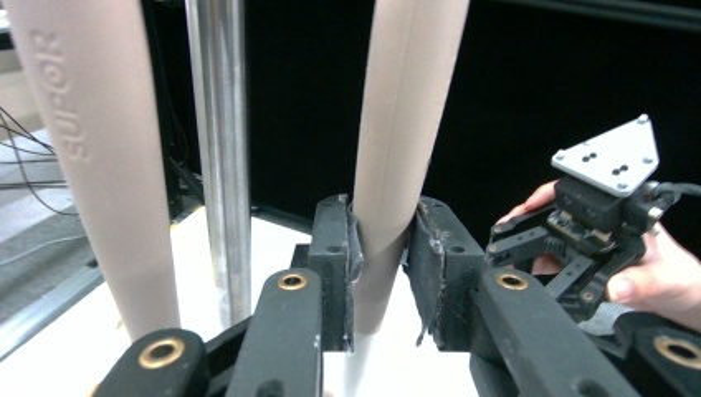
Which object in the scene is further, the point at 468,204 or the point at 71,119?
the point at 468,204

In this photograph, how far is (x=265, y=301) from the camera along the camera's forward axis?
0.064m

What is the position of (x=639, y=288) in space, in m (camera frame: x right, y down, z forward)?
(0.199, 0.062, 0.245)

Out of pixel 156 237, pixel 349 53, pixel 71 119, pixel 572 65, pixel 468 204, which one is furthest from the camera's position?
pixel 468 204

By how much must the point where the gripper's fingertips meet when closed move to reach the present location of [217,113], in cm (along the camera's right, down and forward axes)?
(-5.5, -3.7, 0.8)

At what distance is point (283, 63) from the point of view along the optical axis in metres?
1.126

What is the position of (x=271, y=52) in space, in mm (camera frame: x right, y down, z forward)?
(-243, -459, 1117)

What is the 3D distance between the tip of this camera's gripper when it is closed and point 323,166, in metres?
1.170

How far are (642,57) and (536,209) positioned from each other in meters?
0.823

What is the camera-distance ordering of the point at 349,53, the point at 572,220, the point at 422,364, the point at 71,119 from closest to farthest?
the point at 71,119 → the point at 572,220 → the point at 422,364 → the point at 349,53

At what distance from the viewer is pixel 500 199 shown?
112.9 centimetres

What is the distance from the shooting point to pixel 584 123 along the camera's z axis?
956mm

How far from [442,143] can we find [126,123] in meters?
1.091

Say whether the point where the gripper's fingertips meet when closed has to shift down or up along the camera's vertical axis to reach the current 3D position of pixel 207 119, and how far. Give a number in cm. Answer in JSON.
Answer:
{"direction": "up", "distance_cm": 3.5}

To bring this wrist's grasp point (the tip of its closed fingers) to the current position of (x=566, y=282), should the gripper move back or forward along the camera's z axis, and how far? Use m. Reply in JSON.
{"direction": "forward", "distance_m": 0.132}

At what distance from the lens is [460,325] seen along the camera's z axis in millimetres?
80

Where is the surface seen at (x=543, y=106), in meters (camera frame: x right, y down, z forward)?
(0.524, -0.251, 0.968)

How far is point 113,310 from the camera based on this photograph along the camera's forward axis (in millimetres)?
440

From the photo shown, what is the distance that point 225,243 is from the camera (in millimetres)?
154

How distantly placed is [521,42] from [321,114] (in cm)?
60.7

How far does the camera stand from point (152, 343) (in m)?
0.057

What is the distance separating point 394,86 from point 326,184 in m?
1.235

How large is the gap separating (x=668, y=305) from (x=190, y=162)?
4.962 feet

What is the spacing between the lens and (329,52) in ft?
3.485

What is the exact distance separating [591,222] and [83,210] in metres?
0.285

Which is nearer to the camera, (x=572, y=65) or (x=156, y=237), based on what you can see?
(x=156, y=237)

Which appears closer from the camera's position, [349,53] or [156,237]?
[156,237]
